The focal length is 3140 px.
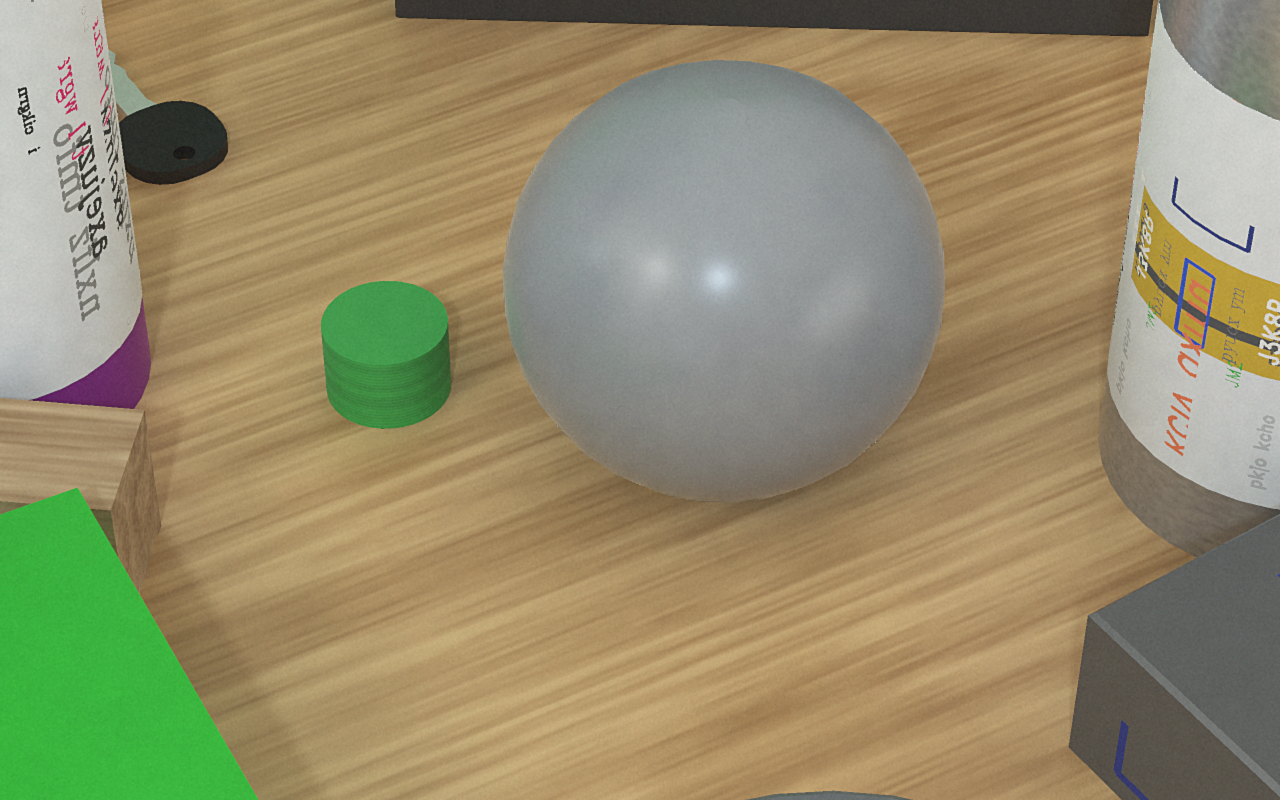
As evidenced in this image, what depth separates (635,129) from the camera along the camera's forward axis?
461mm

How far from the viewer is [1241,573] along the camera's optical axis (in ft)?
1.459

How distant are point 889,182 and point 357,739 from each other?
0.113 m

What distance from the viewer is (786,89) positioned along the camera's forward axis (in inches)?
18.37

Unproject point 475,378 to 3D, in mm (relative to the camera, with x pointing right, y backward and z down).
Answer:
(-27, -518, -4)

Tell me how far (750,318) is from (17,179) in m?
0.111

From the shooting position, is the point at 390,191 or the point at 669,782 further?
the point at 390,191

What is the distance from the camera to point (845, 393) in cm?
46.0

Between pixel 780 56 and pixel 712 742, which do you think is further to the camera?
pixel 780 56

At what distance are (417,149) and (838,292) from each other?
0.131 meters

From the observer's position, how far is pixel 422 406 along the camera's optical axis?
50.8 cm

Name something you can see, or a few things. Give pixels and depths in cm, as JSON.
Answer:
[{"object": "ball", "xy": [724, 280], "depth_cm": 45.0}, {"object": "key", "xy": [165, 135], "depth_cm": 56.0}]

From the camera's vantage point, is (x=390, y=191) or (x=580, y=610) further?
(x=390, y=191)

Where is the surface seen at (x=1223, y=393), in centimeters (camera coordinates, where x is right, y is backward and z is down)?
(8.6, -46.5, -0.1)

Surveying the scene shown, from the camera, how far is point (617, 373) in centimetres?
45.8

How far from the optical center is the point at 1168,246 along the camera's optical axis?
1.506ft

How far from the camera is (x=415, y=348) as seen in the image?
50.2cm

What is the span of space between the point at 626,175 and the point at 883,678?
85 mm
